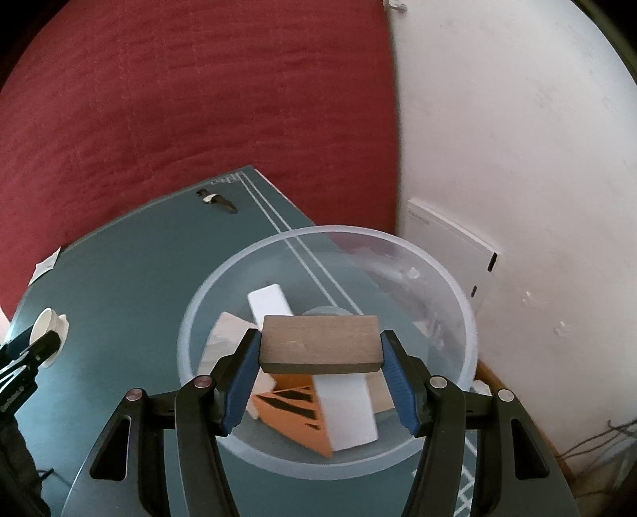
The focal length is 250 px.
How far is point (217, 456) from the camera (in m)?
0.047
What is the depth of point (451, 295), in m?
0.178
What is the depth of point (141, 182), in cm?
48.0
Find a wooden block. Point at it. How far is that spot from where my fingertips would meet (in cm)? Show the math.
Where the fingertips would meet: at (320, 338), depth ≈ 12.9 cm
Wooden block: at (317, 345), depth ≈ 11.4 cm
Ahead = object depth - fingertip depth = 11.4 - 12.9 = -1.5 cm
Right of the fingertips ≈ -0.2 cm
Down from the fingertips ≈ -0.1 cm
Straight-line distance = sqrt(ahead^2 + right^2 + down^2) = sqrt((-1.5)^2 + (-0.2)^2 + (-0.1)^2) = 1.5 cm
